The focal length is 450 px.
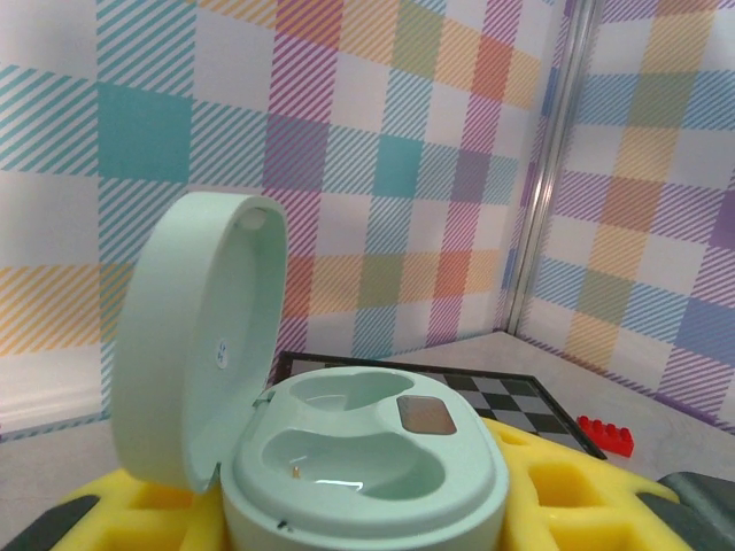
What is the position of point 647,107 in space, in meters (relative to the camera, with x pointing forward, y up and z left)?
(0.772, 0.294, -0.495)

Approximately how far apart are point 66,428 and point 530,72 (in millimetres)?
876

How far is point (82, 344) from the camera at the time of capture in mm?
468

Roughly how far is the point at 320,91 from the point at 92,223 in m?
0.303

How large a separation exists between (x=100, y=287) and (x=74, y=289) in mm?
24

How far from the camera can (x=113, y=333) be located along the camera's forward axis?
48.5 cm

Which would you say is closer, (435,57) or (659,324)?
(435,57)

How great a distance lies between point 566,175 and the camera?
0.886 m

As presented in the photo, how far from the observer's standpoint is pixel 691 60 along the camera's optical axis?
0.721 m

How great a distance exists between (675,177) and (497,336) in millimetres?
411

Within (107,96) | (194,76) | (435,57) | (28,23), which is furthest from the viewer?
(435,57)

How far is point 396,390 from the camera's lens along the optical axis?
0.094 metres

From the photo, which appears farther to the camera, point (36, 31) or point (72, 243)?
point (72, 243)

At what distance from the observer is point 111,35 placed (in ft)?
1.355

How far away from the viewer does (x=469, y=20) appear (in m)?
0.675

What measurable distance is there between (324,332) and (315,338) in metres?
0.016

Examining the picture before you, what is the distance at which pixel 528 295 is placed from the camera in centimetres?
95.8

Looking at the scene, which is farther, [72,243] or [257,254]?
[72,243]

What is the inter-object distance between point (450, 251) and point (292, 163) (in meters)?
0.362

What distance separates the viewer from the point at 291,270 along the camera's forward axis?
1.988 feet

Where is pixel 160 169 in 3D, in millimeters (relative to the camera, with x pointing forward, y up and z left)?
(470, 113, 210)

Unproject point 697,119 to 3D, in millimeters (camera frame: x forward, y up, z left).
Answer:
(718, 253, -542)

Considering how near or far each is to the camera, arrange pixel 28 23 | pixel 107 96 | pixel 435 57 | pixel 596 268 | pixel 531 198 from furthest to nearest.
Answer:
pixel 531 198, pixel 596 268, pixel 435 57, pixel 107 96, pixel 28 23
